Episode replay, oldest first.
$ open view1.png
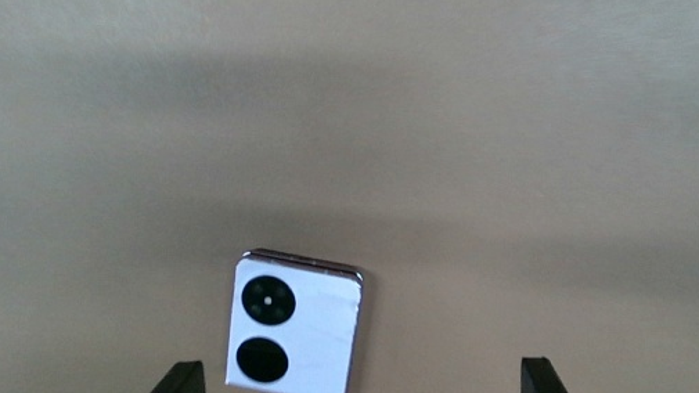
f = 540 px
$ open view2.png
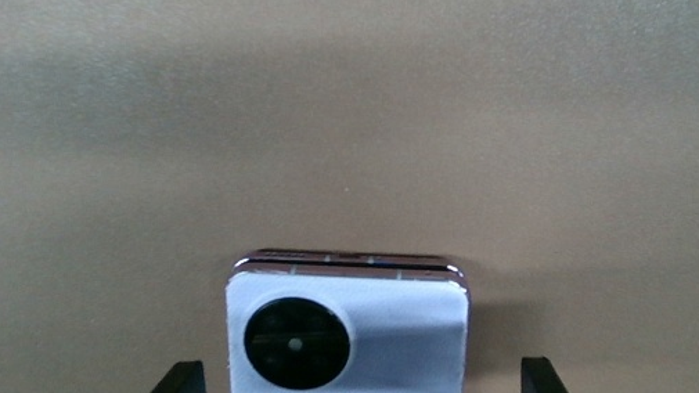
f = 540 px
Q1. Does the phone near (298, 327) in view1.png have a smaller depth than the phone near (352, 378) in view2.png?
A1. no

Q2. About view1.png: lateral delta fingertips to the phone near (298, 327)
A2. 4.5 centimetres to the left

